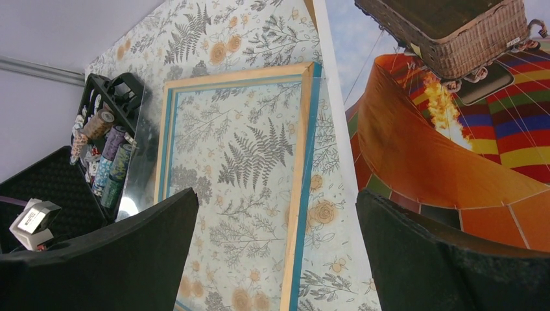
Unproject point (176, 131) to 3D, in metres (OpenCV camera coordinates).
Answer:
(-0.199, -0.054, 0.548)

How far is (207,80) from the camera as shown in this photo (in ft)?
1.564

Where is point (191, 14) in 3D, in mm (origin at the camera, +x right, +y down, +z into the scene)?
(-168, -279, 539)

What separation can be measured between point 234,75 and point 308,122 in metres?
0.159

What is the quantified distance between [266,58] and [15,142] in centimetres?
77.4

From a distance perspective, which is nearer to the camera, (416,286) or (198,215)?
(416,286)

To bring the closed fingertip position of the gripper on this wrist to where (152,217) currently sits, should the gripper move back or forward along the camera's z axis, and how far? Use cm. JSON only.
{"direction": "back", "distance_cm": 4.9}

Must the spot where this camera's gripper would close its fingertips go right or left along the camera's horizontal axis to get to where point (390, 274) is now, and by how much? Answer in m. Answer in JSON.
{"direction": "right", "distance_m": 0.043}

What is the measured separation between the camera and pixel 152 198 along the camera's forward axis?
595 mm

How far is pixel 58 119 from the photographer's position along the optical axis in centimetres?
83.0

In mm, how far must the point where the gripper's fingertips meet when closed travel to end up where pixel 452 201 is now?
206

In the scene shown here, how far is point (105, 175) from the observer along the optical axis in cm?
57.9

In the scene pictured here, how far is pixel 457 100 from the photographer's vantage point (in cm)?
26.7

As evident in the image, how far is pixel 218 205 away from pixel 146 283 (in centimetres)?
38.0

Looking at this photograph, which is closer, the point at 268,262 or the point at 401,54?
the point at 401,54

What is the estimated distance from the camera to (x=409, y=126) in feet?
0.957

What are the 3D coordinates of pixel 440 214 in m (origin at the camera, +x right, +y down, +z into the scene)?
(0.159, 0.055, 0.273)

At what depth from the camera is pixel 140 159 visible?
21.67 inches

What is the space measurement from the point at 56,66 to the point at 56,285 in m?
1.023

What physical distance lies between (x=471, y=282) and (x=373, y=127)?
269mm

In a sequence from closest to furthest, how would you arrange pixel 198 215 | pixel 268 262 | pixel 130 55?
pixel 268 262 → pixel 198 215 → pixel 130 55

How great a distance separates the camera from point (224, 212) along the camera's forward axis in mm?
458

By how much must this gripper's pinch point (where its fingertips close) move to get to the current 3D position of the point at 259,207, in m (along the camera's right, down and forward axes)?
(-0.027, 0.054, 0.265)

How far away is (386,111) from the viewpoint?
0.307 meters

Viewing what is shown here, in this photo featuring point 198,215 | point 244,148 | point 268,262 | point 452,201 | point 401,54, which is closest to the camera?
point 452,201

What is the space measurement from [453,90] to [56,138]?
993mm

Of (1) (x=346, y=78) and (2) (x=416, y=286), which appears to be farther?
(1) (x=346, y=78)
